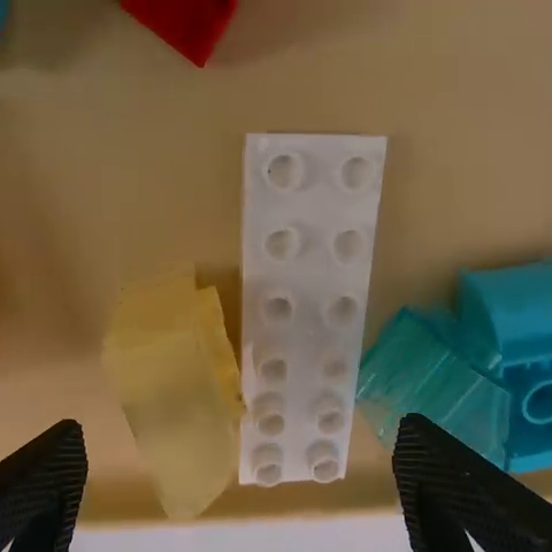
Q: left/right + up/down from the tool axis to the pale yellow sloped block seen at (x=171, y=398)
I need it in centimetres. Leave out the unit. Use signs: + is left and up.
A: 1.4, 1.4
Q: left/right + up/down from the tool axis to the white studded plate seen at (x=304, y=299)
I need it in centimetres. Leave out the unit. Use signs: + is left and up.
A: -1.6, 1.8
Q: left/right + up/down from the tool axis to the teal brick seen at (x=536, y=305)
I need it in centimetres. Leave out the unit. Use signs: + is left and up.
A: -7.4, 1.8
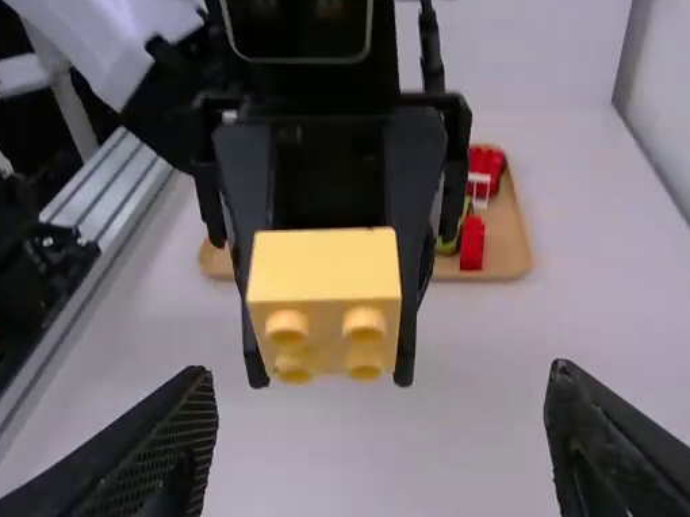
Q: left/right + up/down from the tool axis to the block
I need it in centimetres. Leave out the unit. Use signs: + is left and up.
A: 1.1, 0.8
